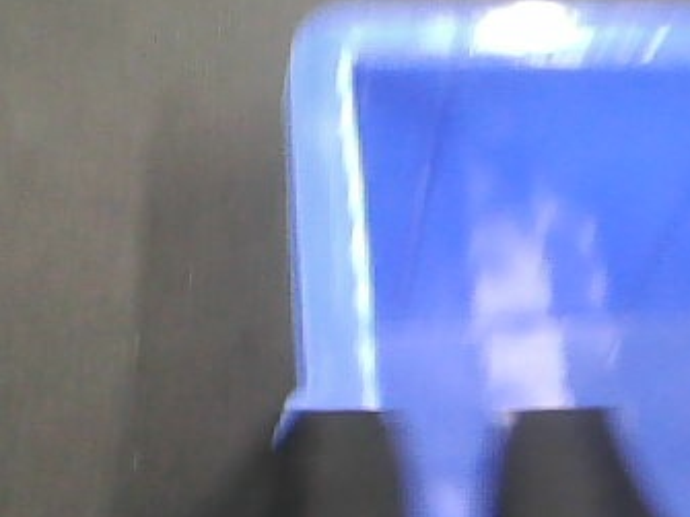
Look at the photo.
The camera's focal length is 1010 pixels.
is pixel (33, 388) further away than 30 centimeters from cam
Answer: yep
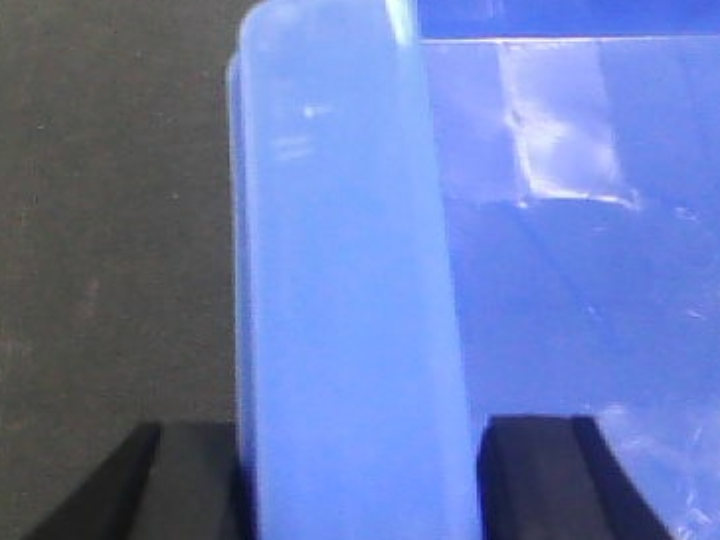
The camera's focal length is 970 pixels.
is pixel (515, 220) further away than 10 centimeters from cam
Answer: yep
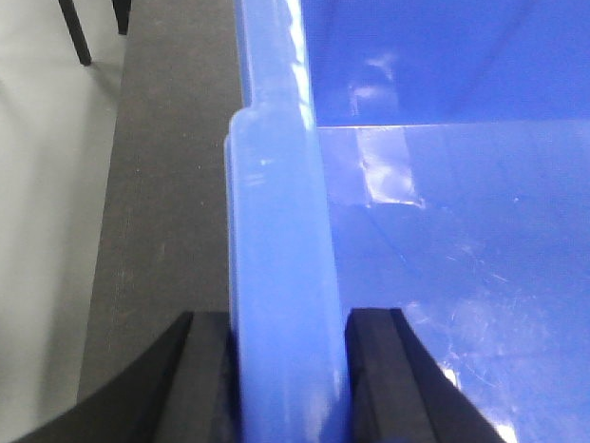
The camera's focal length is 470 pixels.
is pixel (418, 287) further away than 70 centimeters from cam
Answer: nope
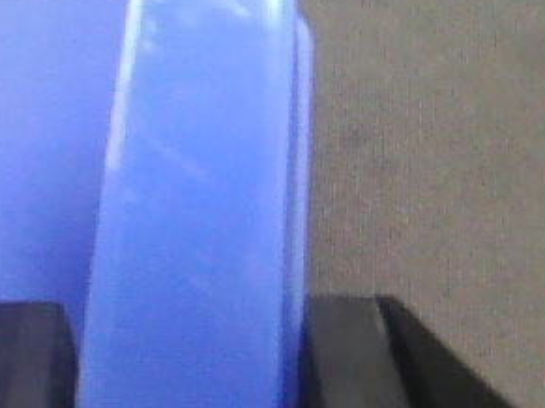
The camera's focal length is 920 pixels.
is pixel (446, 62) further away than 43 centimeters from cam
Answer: yep
